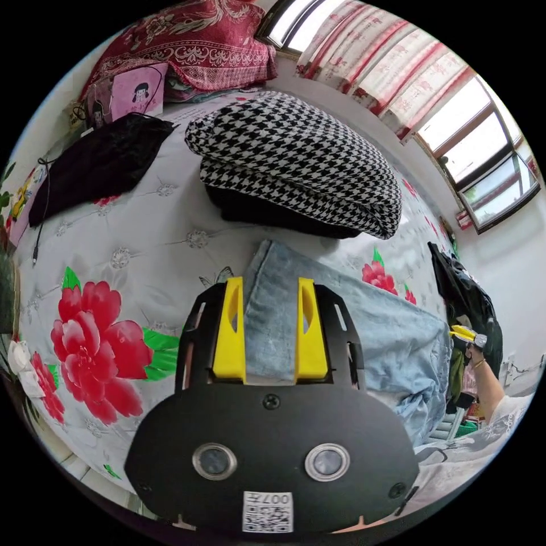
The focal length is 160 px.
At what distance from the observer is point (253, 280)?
215 mm

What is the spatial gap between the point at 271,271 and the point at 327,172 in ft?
0.480

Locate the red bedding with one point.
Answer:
[193,42]

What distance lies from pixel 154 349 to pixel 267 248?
0.204 m

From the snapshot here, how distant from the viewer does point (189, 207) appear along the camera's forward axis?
8.33 inches

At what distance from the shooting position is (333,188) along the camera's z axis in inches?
5.89

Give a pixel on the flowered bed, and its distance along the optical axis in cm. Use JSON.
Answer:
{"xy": [141, 227], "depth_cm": 17.5}

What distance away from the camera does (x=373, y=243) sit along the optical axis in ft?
1.180

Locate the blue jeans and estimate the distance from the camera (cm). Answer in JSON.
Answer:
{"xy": [392, 335], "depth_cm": 28.7}

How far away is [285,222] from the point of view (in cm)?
23.9

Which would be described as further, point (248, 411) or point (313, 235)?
point (313, 235)

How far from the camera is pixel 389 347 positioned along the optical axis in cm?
27.1

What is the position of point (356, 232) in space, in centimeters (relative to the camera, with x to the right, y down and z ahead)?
(15.4, -8.3, 27.0)

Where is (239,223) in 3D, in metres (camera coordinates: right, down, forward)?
(-0.055, -0.082, 0.233)

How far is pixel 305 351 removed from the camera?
6.9 centimetres

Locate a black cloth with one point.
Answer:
(97, 161)

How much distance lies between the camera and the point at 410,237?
1.639ft

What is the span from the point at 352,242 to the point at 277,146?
0.901 feet

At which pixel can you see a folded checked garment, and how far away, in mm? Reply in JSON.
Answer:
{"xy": [301, 158], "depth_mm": 123}

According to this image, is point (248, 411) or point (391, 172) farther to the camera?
point (391, 172)

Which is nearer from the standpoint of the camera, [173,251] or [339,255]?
[173,251]

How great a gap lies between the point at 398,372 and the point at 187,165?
2.052 ft
